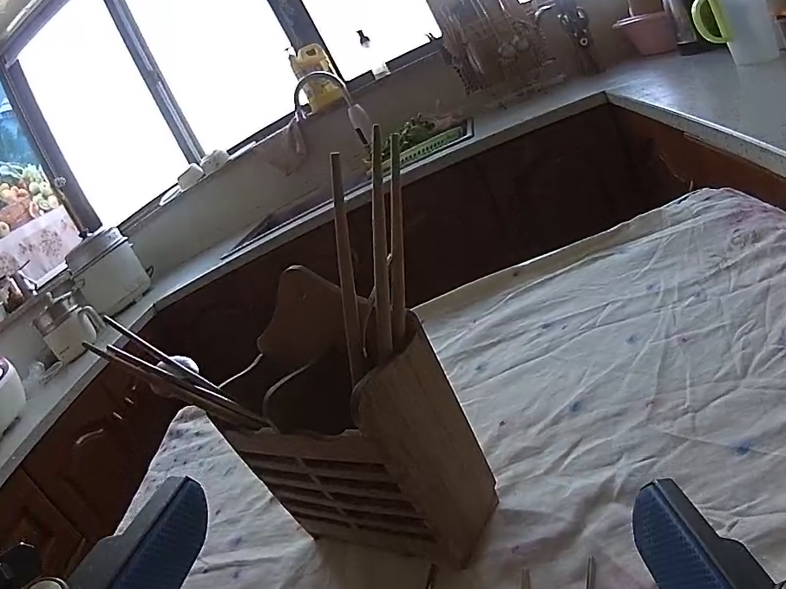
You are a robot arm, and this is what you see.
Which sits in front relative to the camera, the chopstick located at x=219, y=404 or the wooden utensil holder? The wooden utensil holder.
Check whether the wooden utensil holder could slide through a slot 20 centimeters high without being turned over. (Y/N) Y.
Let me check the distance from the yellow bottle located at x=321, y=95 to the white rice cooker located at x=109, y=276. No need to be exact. 100 centimeters.
